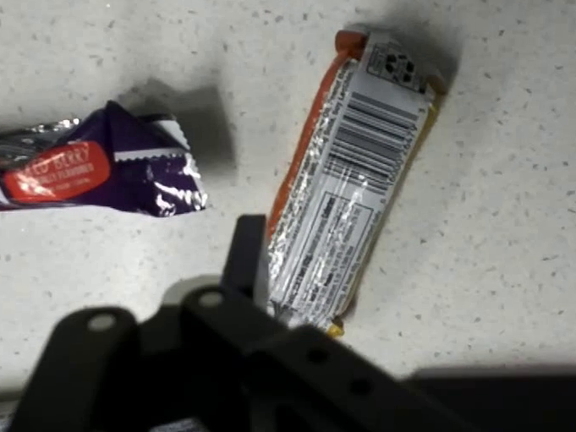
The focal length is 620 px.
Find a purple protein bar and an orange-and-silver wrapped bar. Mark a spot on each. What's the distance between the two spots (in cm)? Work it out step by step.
Purple protein bar: at (18, 176), depth ≈ 21.9 cm
Orange-and-silver wrapped bar: at (347, 173), depth ≈ 22.3 cm
Difference across the image ≈ 11.7 cm
Depth difference = 22.3 − 21.9 = 0.4 cm
Total distance = √(difference across the image² + depth difference²) = √(11.7² + 0.4²) = 11.7 cm
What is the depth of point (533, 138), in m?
0.241
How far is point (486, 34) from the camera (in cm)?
23.0
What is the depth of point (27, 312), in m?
0.278
